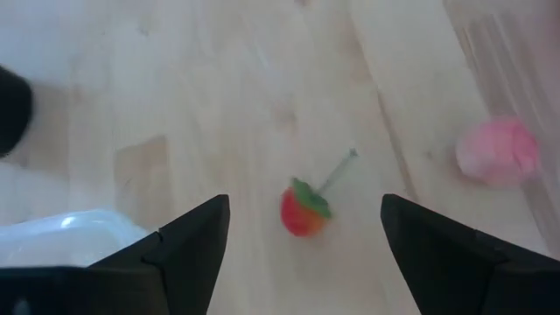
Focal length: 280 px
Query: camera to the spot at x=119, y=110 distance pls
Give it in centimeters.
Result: 22.1 cm.
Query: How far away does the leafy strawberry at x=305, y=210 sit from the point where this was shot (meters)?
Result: 0.141 m.
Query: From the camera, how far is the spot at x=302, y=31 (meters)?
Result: 0.181 m.
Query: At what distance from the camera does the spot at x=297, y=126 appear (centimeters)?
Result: 16.9 cm.
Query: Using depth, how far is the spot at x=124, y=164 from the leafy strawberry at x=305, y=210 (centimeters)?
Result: 14.6 cm.
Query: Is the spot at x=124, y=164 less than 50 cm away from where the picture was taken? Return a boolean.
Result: True
